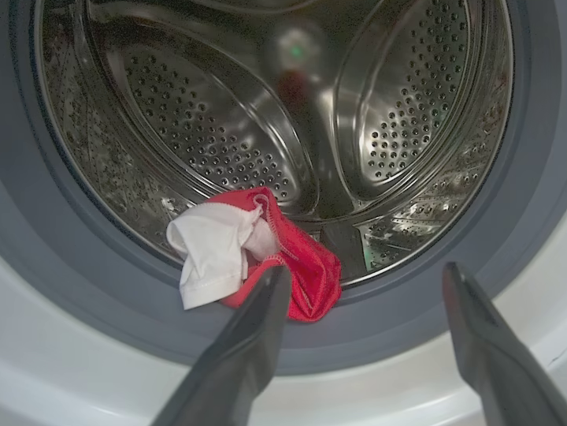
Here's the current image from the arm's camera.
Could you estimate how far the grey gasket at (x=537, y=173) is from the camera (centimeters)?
Maybe 19.7 cm.

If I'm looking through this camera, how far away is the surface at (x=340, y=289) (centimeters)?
Roughly 30.9 cm from the viewpoint.

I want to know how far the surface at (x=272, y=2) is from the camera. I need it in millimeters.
Roughly 478 mm from the viewpoint.

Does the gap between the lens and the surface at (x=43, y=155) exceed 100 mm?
yep

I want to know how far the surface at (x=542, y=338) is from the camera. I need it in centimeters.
Around 24.4 cm.

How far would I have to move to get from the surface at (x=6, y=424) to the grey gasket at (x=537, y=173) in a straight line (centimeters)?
Approximately 37.2 cm.

